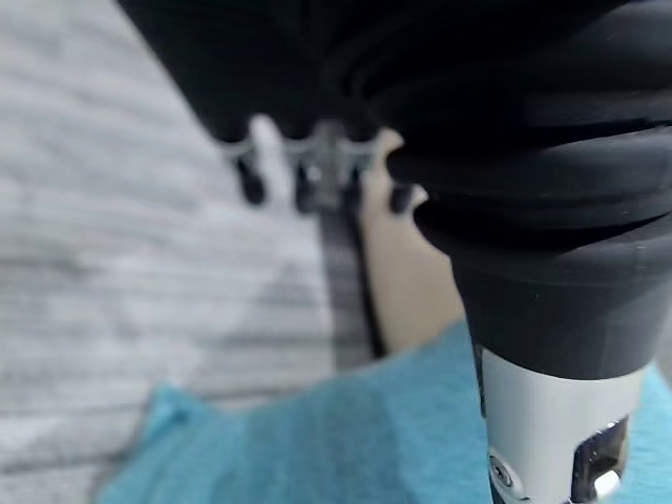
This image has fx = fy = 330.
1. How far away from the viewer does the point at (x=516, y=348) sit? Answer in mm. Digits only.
75
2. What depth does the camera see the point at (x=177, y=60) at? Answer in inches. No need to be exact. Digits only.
3
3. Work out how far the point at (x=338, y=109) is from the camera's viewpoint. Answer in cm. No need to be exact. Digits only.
10
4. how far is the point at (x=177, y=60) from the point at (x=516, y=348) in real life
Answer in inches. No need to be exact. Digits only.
4
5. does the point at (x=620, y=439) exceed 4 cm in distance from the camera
yes
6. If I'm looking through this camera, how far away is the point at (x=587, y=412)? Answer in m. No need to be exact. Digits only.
0.08
